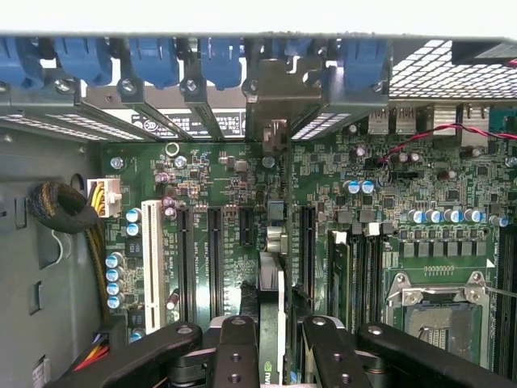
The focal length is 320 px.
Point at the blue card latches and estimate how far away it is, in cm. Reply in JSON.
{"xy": [218, 60], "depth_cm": 9.0}
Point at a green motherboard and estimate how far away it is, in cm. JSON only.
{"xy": [388, 201], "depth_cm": 21.8}
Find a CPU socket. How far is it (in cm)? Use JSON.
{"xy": [436, 315], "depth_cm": 22.3}
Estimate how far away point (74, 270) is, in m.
0.19
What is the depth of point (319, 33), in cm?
6.5
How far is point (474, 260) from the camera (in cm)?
22.4
